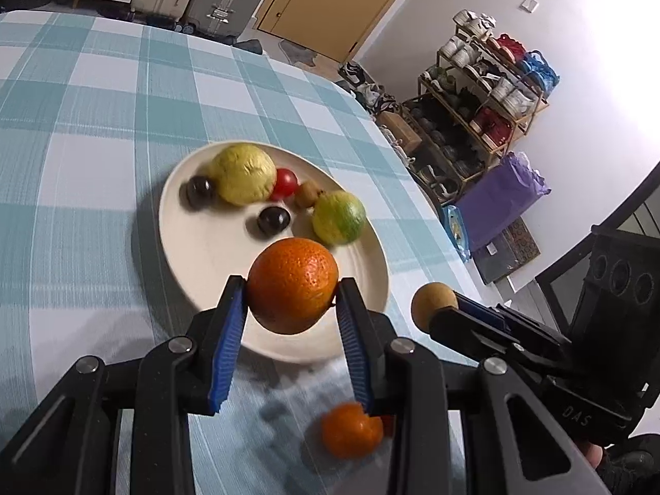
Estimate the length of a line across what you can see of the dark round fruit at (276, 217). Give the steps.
Physical span ≈ 2.6 cm
Endpoints: (259, 228), (287, 211)
Span in pixels = √((287 − 259)² + (228 − 211)²) = 33 px
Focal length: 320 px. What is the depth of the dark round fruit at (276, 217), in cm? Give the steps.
Distance = focal length × physical span ÷ span in pixels = 320 × 2.6 ÷ 33 = 25.2 cm
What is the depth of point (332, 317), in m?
0.238
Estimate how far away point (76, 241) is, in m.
0.171
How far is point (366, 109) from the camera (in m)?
1.858
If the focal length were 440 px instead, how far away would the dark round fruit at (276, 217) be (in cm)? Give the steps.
Distance = focal length × physical span ÷ span in pixels = 440 × 2.6 ÷ 33 = 34.7 cm
